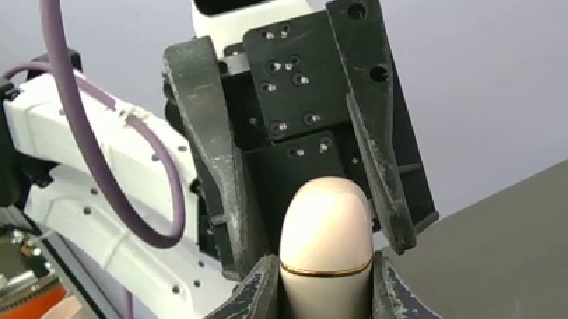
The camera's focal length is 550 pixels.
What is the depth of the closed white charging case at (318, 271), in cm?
13.2
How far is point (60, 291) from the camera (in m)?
0.89
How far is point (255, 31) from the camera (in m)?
0.24
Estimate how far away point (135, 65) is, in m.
0.70
